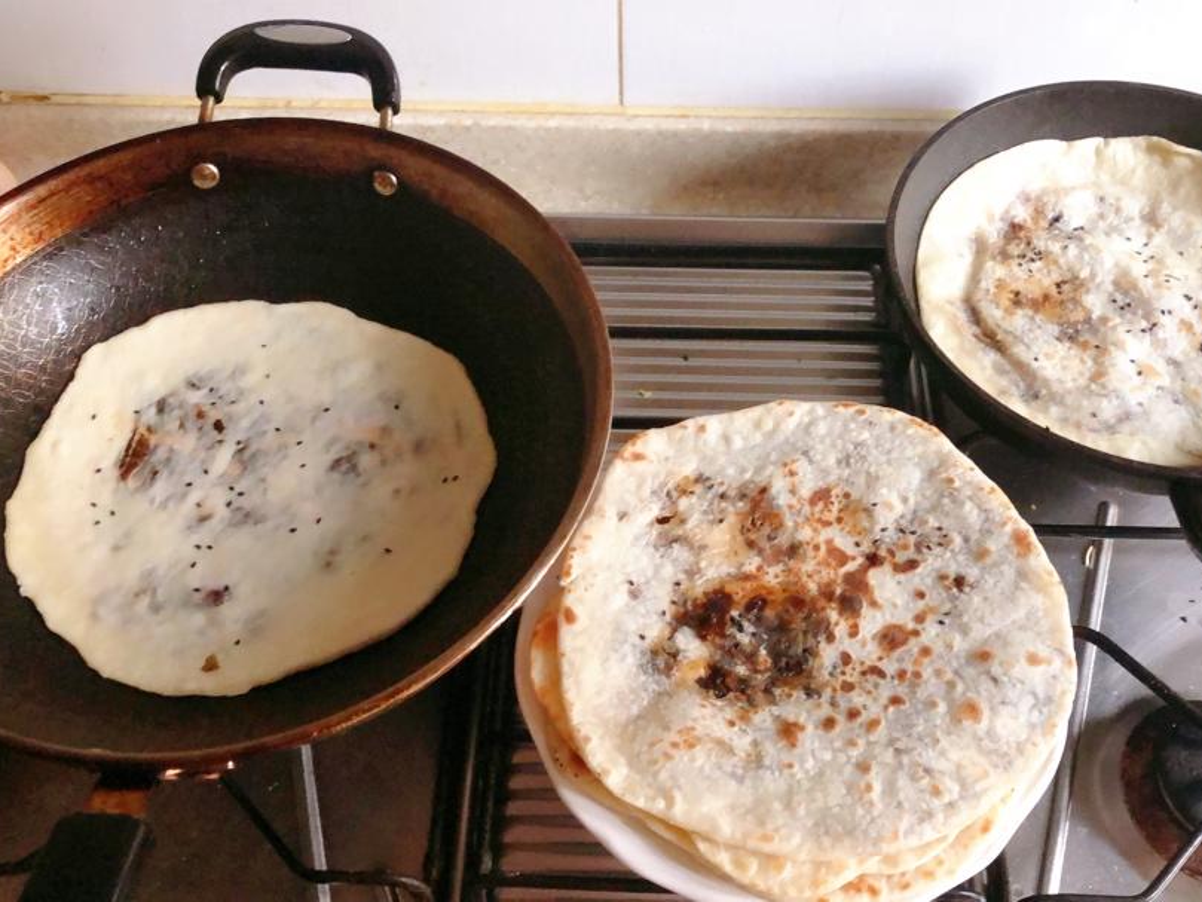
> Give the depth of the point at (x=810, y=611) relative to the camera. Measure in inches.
22.0 inches from the camera.
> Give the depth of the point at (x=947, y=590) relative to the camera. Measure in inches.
22.1 inches from the camera.
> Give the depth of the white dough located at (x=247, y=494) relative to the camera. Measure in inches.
24.1 inches from the camera.
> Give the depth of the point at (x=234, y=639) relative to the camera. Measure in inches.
22.3 inches from the camera.
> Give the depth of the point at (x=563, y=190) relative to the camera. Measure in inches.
29.9 inches from the camera.
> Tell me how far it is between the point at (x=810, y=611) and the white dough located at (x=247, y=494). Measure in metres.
Around 0.268 metres.
